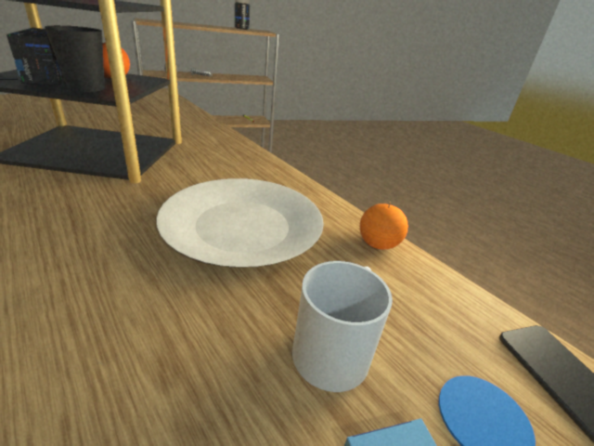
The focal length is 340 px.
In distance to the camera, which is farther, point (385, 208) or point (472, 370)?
point (385, 208)

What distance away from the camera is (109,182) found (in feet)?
2.164

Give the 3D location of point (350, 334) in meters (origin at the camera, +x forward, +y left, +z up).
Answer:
(0.302, -0.047, -0.098)

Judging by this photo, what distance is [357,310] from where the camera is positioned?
15.33 inches

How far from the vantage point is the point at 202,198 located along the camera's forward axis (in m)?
0.622

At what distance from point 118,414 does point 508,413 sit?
373 mm

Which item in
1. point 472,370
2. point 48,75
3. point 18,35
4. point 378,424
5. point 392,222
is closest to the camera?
point 378,424

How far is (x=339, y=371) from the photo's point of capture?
33.0 centimetres

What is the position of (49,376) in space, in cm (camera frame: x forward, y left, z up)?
(33.1, 23.7, -14.7)

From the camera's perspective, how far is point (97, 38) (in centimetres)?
59.9

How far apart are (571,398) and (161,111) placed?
44.34 inches

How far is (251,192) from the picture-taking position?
25.98 inches

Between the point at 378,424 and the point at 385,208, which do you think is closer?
the point at 378,424

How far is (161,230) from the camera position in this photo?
0.507m

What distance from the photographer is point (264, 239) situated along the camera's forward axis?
1.804 ft

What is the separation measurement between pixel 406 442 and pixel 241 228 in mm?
379

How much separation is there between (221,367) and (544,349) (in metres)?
0.379

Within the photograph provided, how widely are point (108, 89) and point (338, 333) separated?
2.081 feet

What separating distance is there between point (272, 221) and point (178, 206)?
0.524 ft

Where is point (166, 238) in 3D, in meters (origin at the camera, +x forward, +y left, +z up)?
(0.493, 0.186, -0.022)

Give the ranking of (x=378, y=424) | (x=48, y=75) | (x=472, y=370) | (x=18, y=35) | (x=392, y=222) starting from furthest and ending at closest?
(x=48, y=75)
(x=18, y=35)
(x=392, y=222)
(x=472, y=370)
(x=378, y=424)

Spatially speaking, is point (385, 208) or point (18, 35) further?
point (18, 35)

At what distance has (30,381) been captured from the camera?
1.066 feet
